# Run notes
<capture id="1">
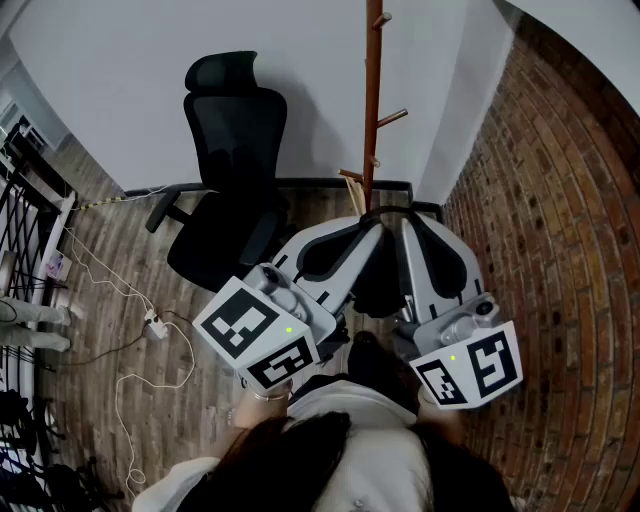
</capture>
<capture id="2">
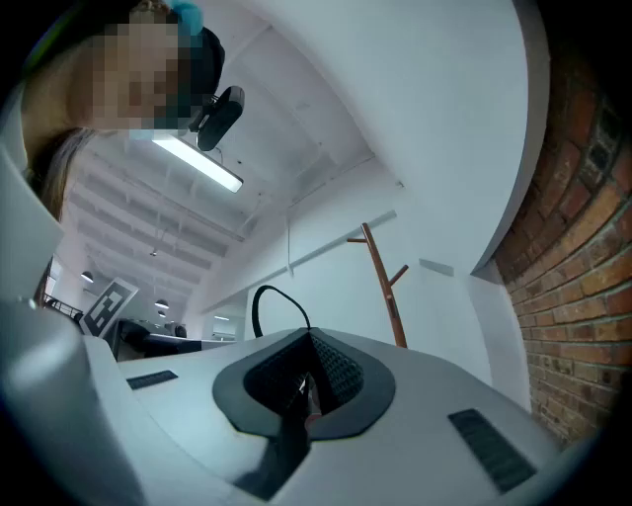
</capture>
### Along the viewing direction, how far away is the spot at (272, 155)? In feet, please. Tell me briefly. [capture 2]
5.1 feet or so.

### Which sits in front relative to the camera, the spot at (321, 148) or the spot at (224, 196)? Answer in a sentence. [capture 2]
That's the spot at (321, 148).

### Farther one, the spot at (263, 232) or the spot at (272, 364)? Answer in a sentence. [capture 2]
The spot at (263, 232) is further away.

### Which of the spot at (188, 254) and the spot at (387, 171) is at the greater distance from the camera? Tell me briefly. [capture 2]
Probably the spot at (188, 254).

